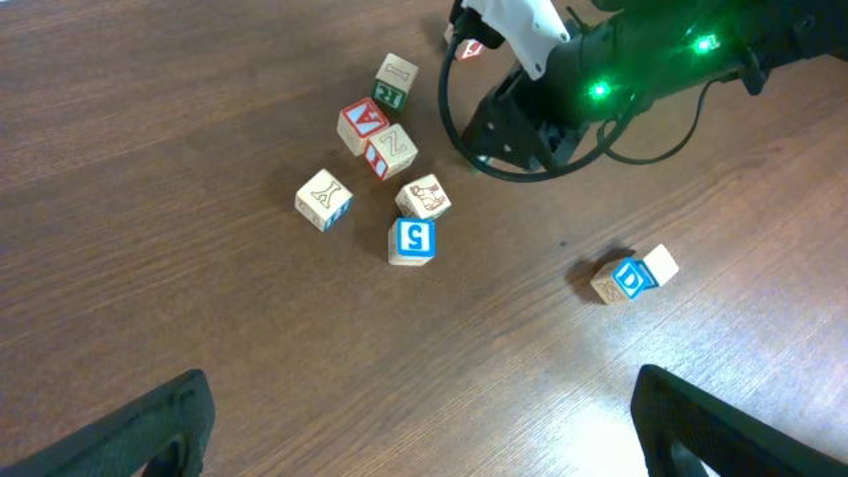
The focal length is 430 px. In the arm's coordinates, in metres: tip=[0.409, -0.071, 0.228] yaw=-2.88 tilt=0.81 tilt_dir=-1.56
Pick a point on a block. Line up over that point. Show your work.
Block: at (359, 122)
Spot straight below the gripper: (337, 383)
Gap right in the image ~ -0.001 m
Gap up in the image ~ 0.198 m
Image right, in the arm's axes = (cos(yaw), sin(yaw)) = (cos(-2.88), sin(-2.88)) = (-0.966, -0.259)
Image up, in the arm's axes = (-sin(yaw), cos(yaw)) = (0.259, -0.966)
Move = gap right * image right + gap up * image up = -0.001 * (-0.966, -0.259) + 0.198 * (0.259, -0.966) = (0.052, -0.191) m
Goal = tip + move = (0.409, -0.071) + (0.052, -0.191) = (0.461, -0.262) m
Length of the move = sqrt(0.052**2 + (-0.191)**2) = 0.198 m
Lined up before the move (within 0.02 m)? 0.198 >= 0.02, so no
